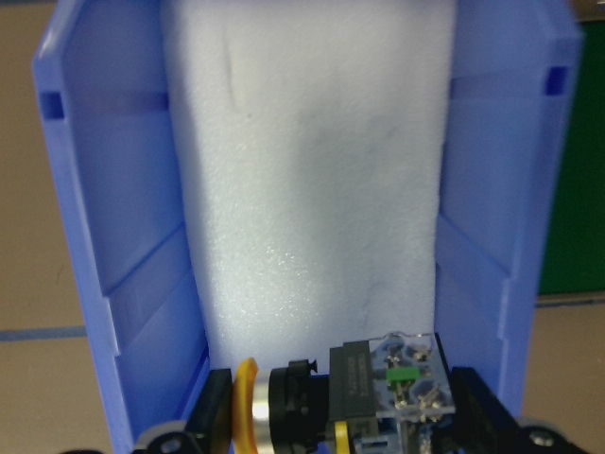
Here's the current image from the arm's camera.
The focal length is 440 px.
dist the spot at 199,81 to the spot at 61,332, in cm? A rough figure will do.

25 cm

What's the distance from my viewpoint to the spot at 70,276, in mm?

351 mm

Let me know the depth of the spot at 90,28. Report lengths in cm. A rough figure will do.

20 cm

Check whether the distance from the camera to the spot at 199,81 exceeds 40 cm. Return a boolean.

False

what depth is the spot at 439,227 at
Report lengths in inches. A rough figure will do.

11 in

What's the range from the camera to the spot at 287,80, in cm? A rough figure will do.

27 cm

